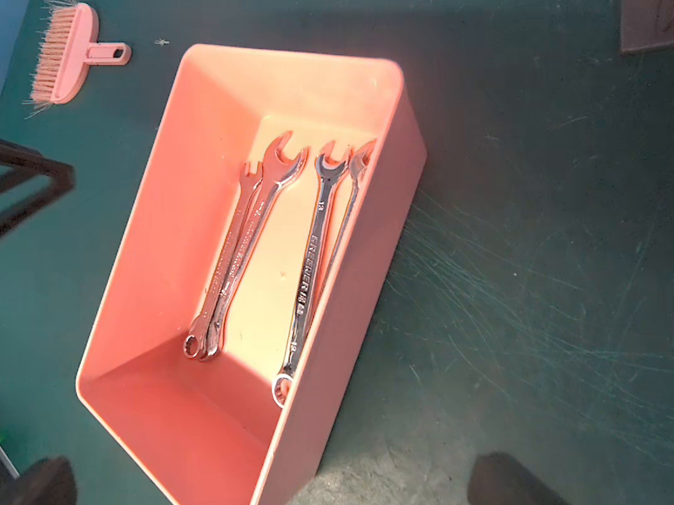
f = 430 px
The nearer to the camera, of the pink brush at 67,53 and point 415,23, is point 415,23.
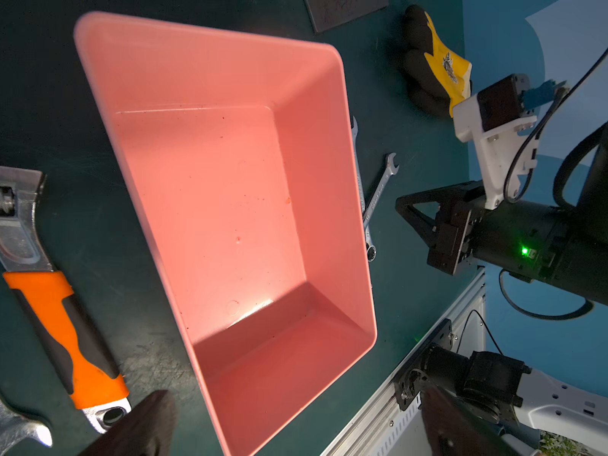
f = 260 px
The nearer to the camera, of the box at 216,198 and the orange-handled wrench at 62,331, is the orange-handled wrench.
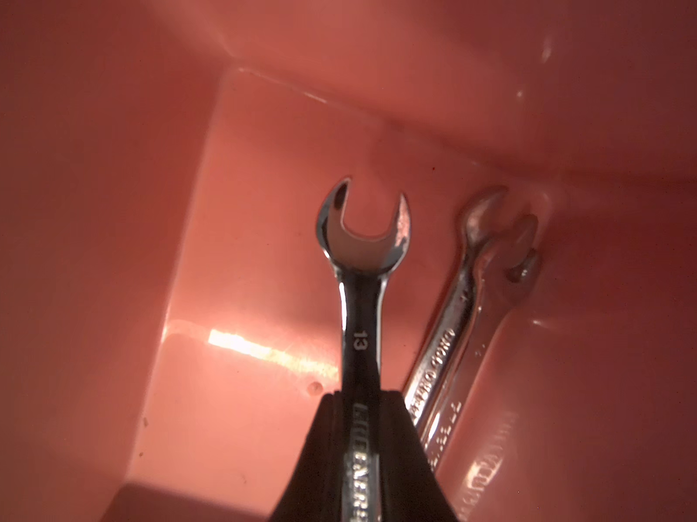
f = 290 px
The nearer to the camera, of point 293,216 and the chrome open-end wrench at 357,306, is the chrome open-end wrench at 357,306.
